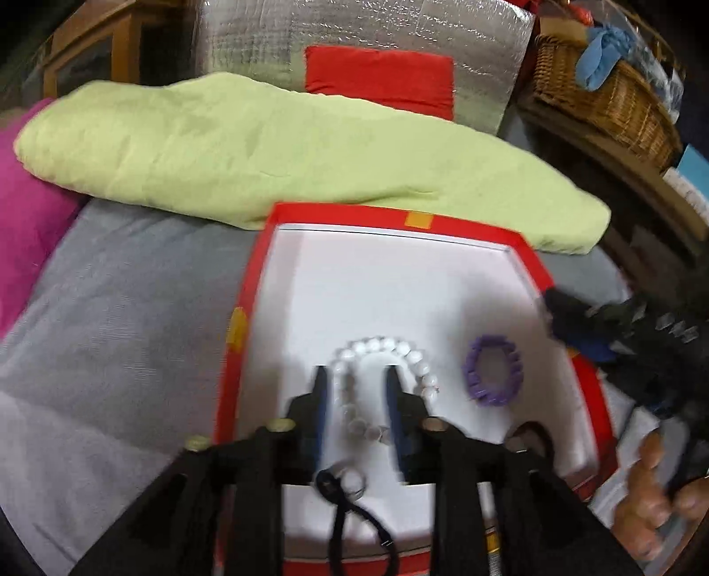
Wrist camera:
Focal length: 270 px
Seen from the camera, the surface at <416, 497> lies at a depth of 0.12m.
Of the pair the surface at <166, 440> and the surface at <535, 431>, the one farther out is the surface at <535, 431>.
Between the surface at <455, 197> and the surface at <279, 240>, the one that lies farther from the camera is the surface at <455, 197>.
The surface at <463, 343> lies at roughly 0.18m from the camera.
